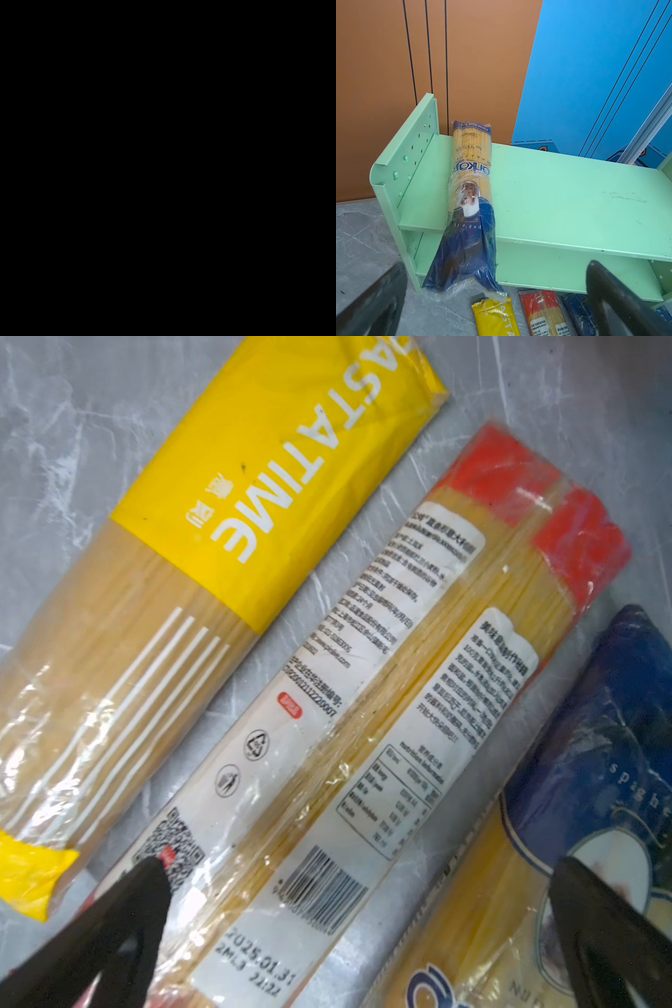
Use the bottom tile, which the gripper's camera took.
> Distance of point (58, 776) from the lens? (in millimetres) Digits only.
137
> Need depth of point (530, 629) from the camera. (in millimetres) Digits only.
142
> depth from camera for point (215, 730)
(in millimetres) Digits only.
172
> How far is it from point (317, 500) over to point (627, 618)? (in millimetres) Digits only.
136
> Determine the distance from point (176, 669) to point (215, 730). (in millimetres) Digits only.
39
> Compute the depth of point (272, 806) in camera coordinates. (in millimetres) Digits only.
135
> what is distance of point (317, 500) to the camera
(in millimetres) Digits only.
154
